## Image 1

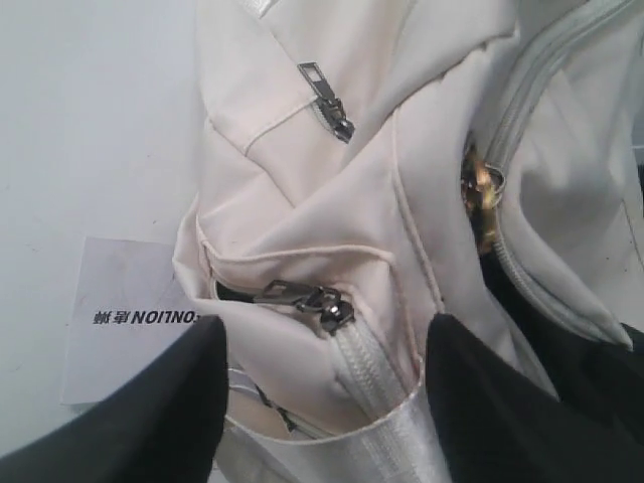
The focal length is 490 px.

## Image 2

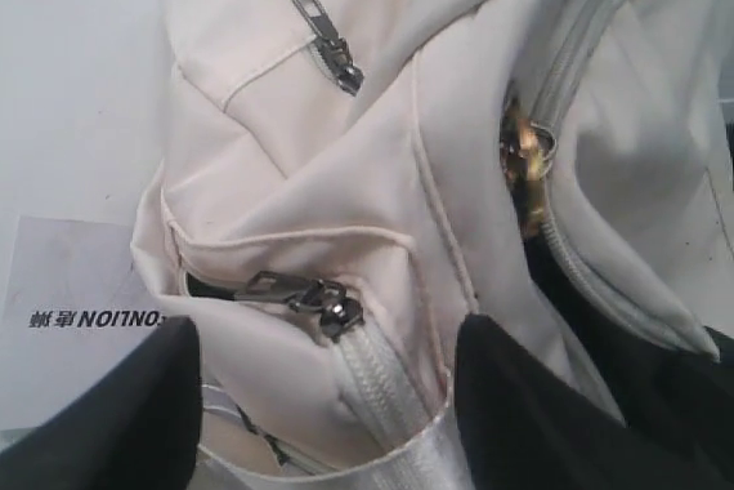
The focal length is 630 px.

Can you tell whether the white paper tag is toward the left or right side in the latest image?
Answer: left
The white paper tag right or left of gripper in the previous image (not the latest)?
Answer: left
